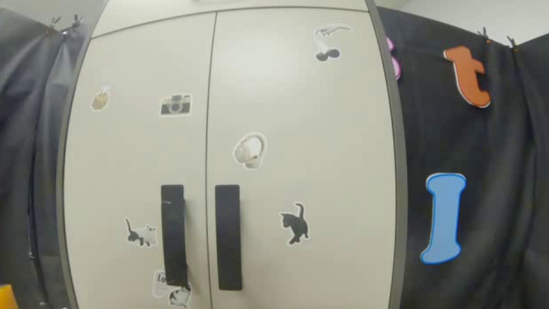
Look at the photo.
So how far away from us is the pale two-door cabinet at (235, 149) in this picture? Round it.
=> 14 inches
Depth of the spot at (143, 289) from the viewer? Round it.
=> 13 inches
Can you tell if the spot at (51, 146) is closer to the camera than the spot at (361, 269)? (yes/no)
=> no
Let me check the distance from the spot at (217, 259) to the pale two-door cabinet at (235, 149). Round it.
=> 6 inches
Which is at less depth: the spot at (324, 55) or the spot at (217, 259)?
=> the spot at (217, 259)
